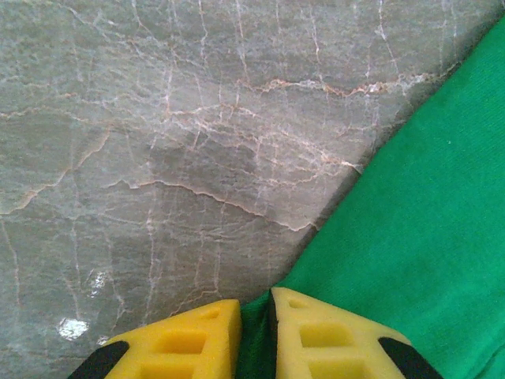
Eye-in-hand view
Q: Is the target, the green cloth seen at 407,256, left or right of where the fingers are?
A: Right.
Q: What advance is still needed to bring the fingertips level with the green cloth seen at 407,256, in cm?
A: About 0.6 cm.
